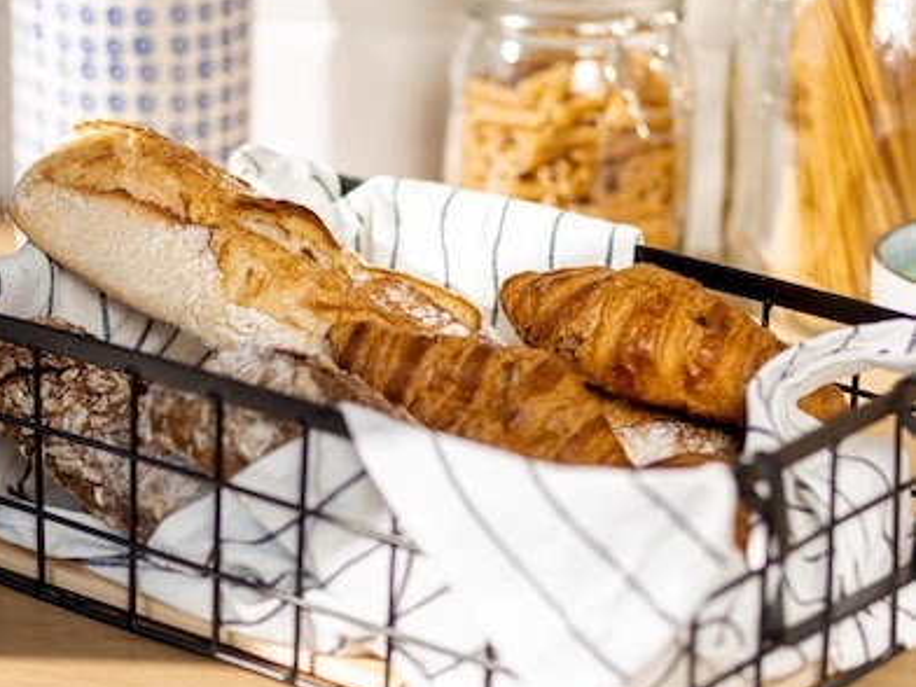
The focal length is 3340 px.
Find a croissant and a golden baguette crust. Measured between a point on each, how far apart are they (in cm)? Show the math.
Croissant: at (650, 337), depth: about 121.1 cm
Golden baguette crust: at (209, 248), depth: about 125.1 cm
Offset across the image: about 16.3 cm
Depth offset = 125.1 - 121.1 = 4.0 cm
Total distance = sqrt(offset across the image^2 + depth offset^2) = sqrt(16.3^2 + 4.0^2) = 16.8 cm
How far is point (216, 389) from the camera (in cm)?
114.5
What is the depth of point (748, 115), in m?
1.565
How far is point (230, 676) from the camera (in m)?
1.188
